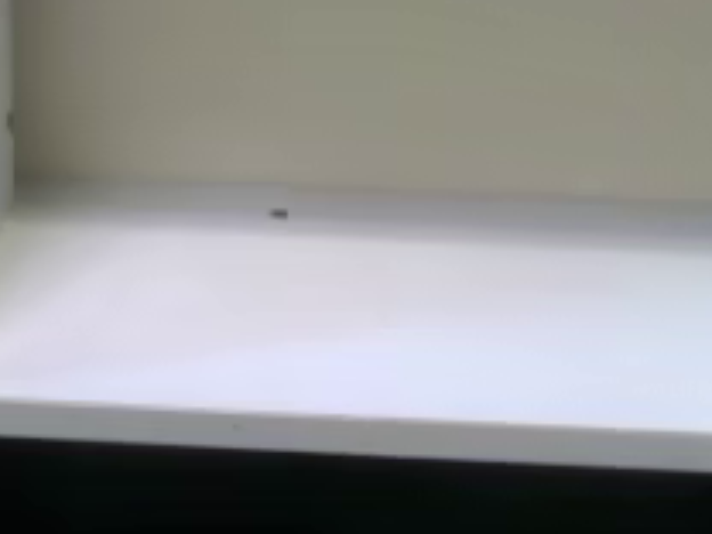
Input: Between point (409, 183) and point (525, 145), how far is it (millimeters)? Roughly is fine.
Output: 49
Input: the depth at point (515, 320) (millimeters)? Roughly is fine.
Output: 387
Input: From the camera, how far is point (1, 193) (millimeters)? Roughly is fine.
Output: 425
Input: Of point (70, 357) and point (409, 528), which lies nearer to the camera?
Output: point (70, 357)
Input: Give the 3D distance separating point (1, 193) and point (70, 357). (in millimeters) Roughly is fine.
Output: 123
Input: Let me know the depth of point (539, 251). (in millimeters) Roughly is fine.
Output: 445
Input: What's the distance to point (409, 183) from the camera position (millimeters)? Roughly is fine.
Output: 487
